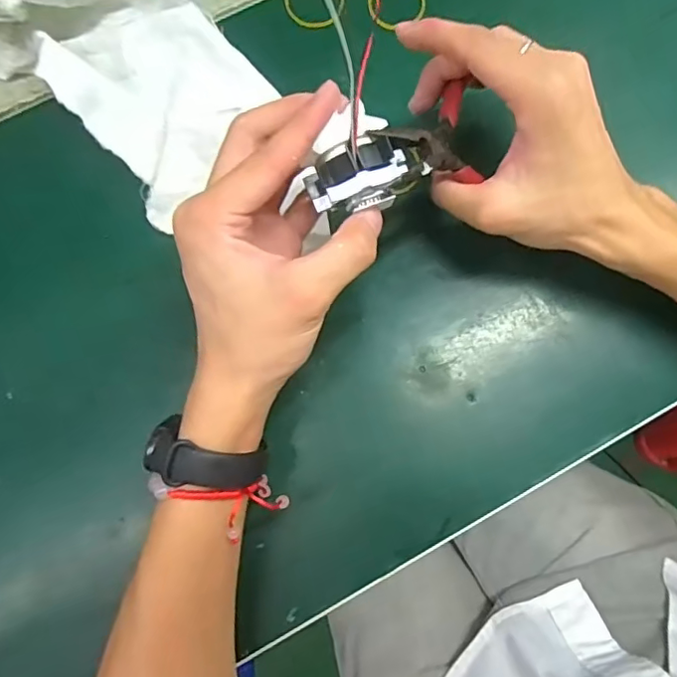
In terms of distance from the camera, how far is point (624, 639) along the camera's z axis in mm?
396

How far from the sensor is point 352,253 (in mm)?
243

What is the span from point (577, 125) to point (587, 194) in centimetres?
3.3

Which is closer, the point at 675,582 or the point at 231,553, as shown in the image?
the point at 231,553

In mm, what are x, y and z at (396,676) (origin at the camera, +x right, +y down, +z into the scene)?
(49, 277, 448)

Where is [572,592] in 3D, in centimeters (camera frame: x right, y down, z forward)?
(19.1, 20.7, 43.0)

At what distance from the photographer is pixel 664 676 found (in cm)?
34.2

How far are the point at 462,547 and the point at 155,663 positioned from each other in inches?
13.25

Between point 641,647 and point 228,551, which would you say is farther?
point 641,647

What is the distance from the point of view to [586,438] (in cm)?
30.9

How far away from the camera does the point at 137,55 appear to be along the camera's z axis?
358 mm

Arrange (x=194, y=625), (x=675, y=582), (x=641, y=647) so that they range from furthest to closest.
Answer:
(x=675, y=582) → (x=641, y=647) → (x=194, y=625)

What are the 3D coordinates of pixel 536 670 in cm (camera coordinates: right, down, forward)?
(14.7, 24.5, 39.1)

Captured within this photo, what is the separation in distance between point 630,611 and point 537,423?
0.719 feet

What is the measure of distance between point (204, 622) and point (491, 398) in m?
0.189

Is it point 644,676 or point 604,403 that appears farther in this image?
point 644,676

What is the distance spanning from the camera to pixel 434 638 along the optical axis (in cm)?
45.1

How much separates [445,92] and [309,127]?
0.095m

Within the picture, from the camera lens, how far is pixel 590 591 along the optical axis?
0.427 metres

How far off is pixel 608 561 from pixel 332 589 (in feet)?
0.845

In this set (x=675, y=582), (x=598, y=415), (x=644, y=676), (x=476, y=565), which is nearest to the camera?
(x=598, y=415)

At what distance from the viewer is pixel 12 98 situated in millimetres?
379

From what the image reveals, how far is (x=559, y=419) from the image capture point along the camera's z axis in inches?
12.36
